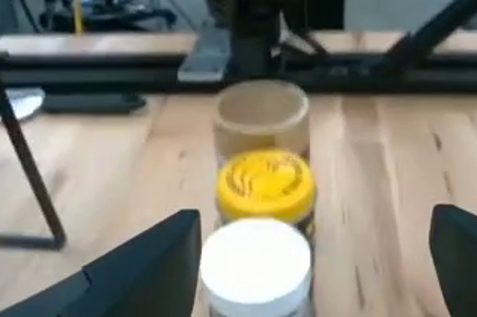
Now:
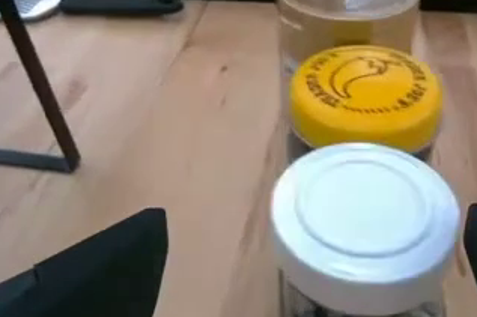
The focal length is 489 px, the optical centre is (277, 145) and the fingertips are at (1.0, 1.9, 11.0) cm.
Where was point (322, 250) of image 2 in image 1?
[229, 286]
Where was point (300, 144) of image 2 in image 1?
[224, 220]
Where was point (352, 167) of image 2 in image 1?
[249, 234]
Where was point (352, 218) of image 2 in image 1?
[248, 266]
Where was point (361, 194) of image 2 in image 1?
[255, 251]
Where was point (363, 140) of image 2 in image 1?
[260, 217]
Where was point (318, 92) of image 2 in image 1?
[233, 186]
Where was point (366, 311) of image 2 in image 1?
out of view
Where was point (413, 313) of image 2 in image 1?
out of view
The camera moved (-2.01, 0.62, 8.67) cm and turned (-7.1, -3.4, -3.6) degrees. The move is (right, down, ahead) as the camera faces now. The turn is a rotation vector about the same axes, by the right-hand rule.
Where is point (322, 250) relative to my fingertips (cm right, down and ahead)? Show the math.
Match in image 1: (229, 286)
Lens distortion: small
With the camera's turn undone = (229, 286) rotated by (7.1, 3.4, 3.6) degrees = (252, 220)
Shift in x = 252 − 322 = -70 px
Pixels from centre = 252 − 277 = -25 px
Depth = (focal length × move right − pixels from centre × move ahead) / shift = (489 × (-2.01) − (-25) × 8.67) / (-70) = (-982.89 − (-216.75)) / (-70) = -766.14 / (-70) = 10.9 cm
Right of the camera = (x − centre x) × depth / focal length = (322 − 277) × 10.9 / 489 = 1.0 cm
Down from the camera = (y − centre y) × depth / focal length = (250 − 145) × 10.9 / 489 = 2.3 cm
From the fingertips = (right, down, depth) − fingertips = (1.0, 2.3, 10.9) − (1.0, 1.9, 11.0) = (0.0, 0.4, -0.1) cm
Between the fingers? yes
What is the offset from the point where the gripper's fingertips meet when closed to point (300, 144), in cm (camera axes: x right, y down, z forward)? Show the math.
Match in image 1: (224, 220)
Lens distortion: small
With the camera's turn undone = (224, 220) rotated by (7.1, 3.4, 3.6) degrees = (251, 156)
Shift in x = 251 − 300 = -49 px
Pixels from centre = 251 − 277 = -26 px
Depth = (focal length × move right − pixels from centre × move ahead) / shift = (489 × (-2.01) − (-26) × 8.67) / (-49) = (-982.89 − (-225.42)) / (-49) = -757.47 / (-49) = 15.5 cm
Right of the camera = (x − centre x) × depth / focal length = (300 − 277) × 15.5 / 489 = 0.7 cm
Down from the camera = (y − centre y) × depth / focal length = (144 − 145) × 15.5 / 489 = 0.0 cm
From the fingertips = (right, down, depth) − fingertips = (0.7, 0.0, 15.5) − (1.0, 1.9, 11.0) = (-0.3, -1.9, 4.5) cm
Between the fingers? no
